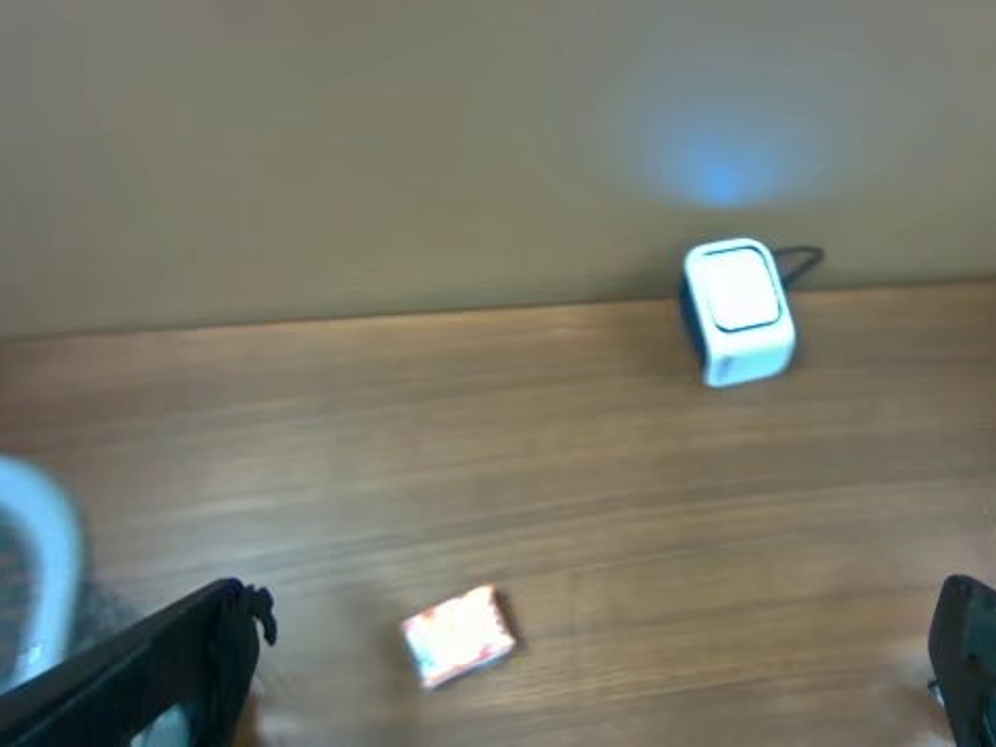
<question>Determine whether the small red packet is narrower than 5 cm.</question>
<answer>Nope.</answer>
